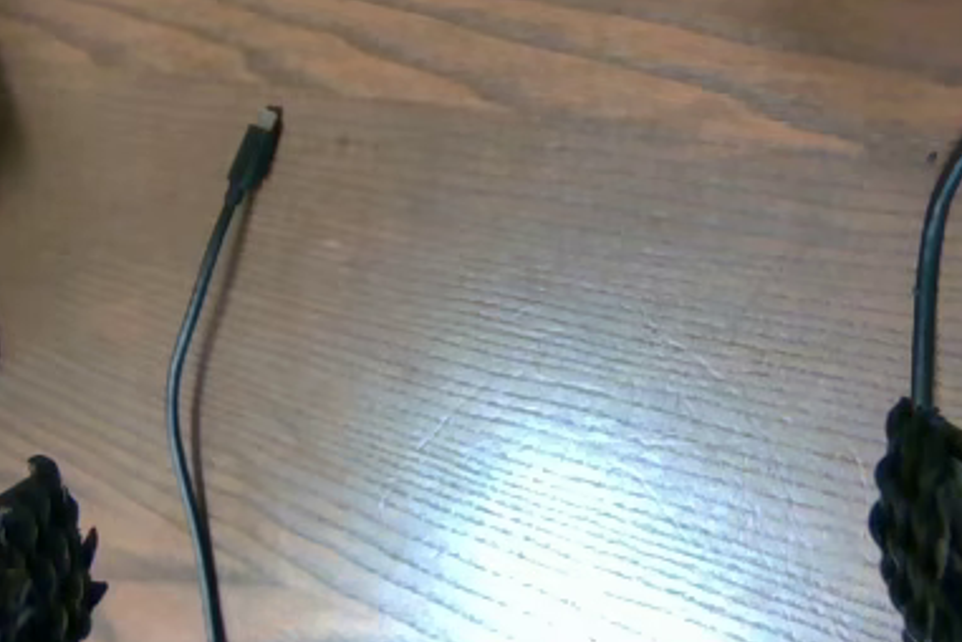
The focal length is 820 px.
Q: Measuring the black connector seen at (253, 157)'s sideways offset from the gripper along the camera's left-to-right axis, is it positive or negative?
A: negative
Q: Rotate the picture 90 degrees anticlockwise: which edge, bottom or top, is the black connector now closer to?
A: bottom
